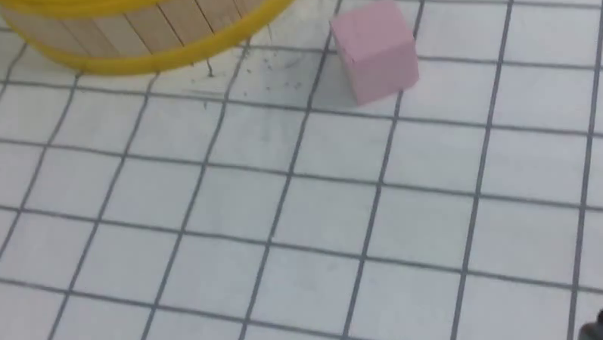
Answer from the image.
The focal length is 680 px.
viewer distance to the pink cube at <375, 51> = 13 inches
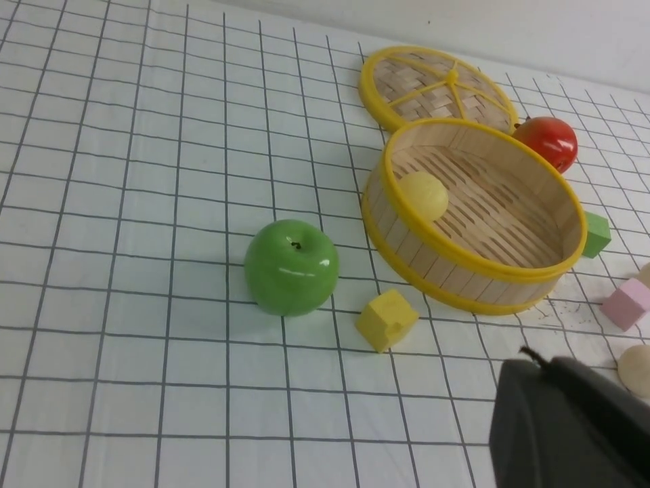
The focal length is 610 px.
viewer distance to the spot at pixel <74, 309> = 19 inches
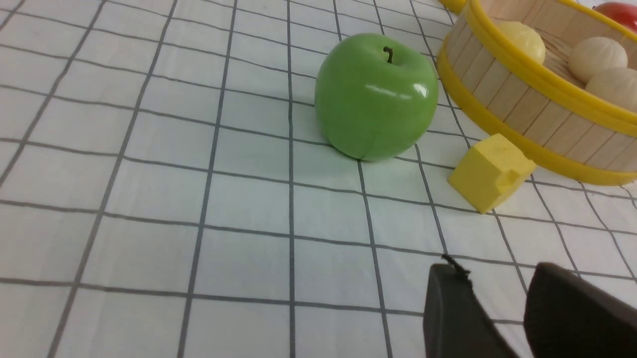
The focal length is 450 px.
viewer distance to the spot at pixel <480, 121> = 15 inches
